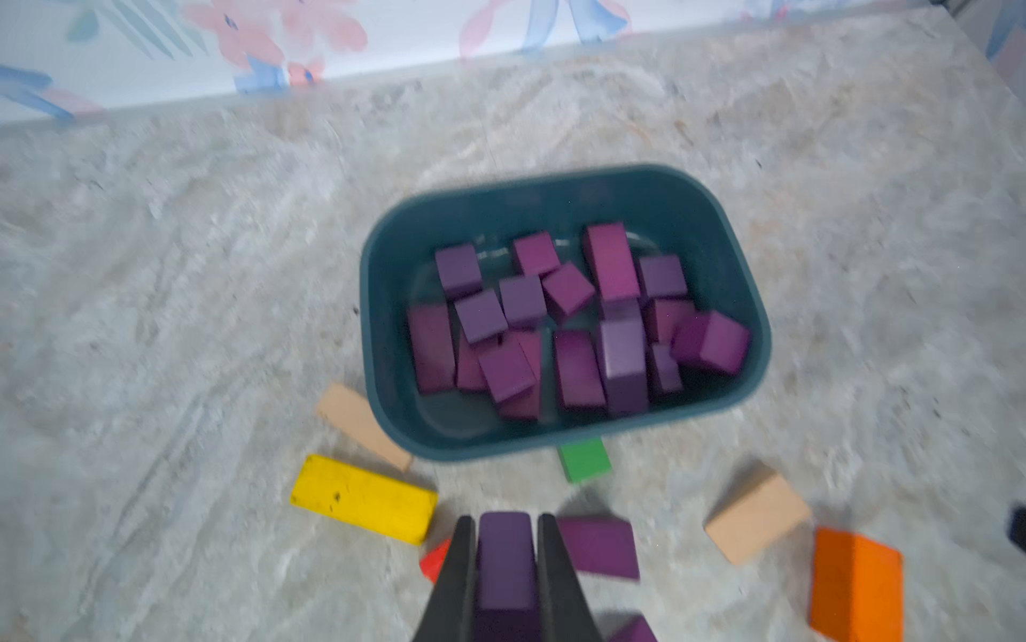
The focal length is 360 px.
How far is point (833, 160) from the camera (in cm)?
33.8
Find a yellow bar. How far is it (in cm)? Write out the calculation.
Pixel: (368, 500)
Opposite edges: (298, 477), (430, 520)
Span in pixels = sqrt((430 - 298)^2 + (520 - 477)^2) = 139 px
True span ≈ 8.9 cm
Distance = focal length * true span / span in pixels = 360 * 8.9 / 139 = 23.1 cm
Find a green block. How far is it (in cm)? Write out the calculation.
Pixel: (585, 460)
Opposite edges: (563, 467), (606, 453)
Span in pixels = sqrt((606 - 563)^2 + (467 - 453)^2) = 45 px
True span ≈ 3.0 cm
Distance = focal length * true span / span in pixels = 360 * 3.0 / 45 = 24.0 cm
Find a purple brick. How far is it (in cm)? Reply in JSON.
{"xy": [710, 342], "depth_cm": 21.8}
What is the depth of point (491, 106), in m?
0.349
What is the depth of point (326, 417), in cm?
24.6
